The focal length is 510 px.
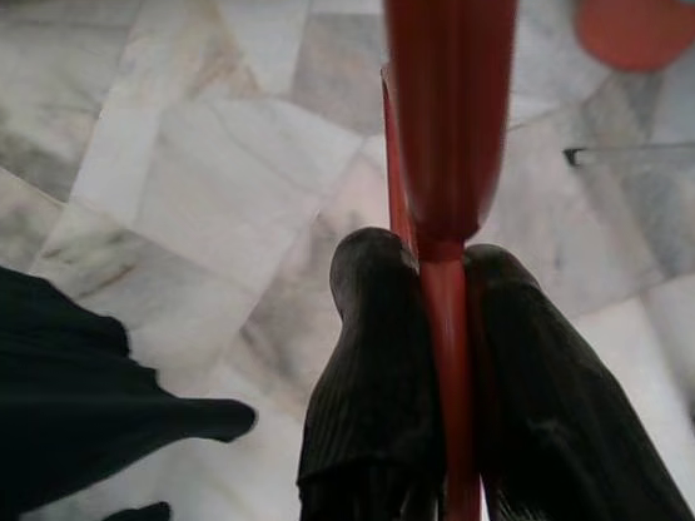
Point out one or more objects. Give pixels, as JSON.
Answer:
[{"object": "red hanger", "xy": [446, 95]}]

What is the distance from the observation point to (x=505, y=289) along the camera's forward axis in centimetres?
7.4

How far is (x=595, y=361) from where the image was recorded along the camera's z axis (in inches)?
2.51

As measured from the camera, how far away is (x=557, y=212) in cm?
74.3

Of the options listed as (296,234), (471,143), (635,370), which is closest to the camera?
(471,143)

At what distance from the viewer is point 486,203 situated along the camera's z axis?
2.80 inches

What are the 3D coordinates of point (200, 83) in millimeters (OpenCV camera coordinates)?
(-255, -310, 889)

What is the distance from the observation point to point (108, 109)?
34.83 inches

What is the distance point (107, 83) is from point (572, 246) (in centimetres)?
82.9

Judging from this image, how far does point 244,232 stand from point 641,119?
66.9 cm

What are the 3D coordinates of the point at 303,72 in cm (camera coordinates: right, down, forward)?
(-7.5, -32.8, 88.0)

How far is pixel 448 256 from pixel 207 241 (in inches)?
29.30

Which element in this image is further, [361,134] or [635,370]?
[361,134]

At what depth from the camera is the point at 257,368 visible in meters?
0.696

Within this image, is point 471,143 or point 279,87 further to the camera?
point 279,87

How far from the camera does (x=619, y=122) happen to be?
81.1 centimetres

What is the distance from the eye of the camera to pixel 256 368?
69.6 centimetres

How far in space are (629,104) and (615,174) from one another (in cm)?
14.8
